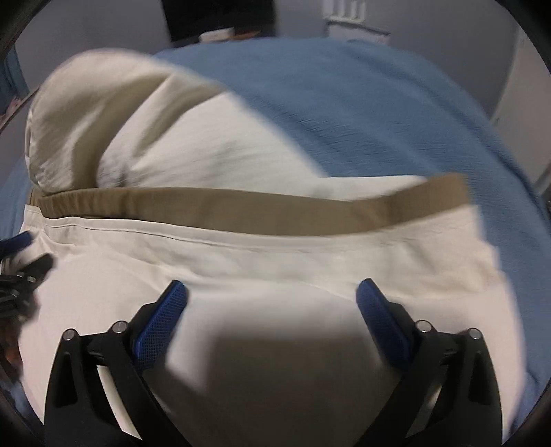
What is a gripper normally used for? A gripper is used for grasping and holding objects.
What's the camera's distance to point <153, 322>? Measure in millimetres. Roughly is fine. about 71mm
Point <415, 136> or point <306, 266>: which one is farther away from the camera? point <415, 136>
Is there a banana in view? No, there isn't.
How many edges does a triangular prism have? A triangular prism has nine edges.
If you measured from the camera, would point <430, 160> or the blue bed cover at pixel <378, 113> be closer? point <430, 160>
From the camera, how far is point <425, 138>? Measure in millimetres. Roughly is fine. about 153mm
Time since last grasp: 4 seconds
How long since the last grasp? It has been 4 seconds since the last grasp.
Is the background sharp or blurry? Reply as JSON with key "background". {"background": "blurry"}
